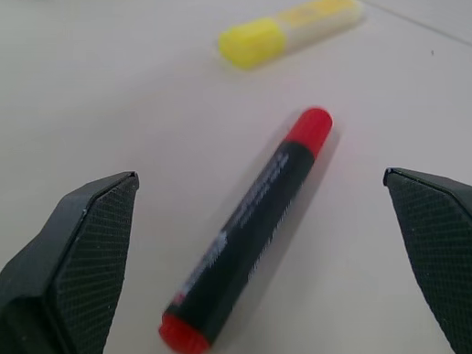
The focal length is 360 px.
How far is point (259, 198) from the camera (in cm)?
13.8
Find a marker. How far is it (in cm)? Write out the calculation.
Position in the image: (251, 231)
Edge pixels: (229, 217), (269, 243)
Apparent span = sqrt((269 - 229)**2 + (243 - 217)**2) = 48 px
Actual span ~ 1.7 cm
Depth = focal length * actual span / apparent span = 360 * 1.7 / 48 = 12.8 cm
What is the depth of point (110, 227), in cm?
8.1
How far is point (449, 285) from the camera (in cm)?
7.3
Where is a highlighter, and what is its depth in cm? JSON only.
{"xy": [292, 28], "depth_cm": 22.4}
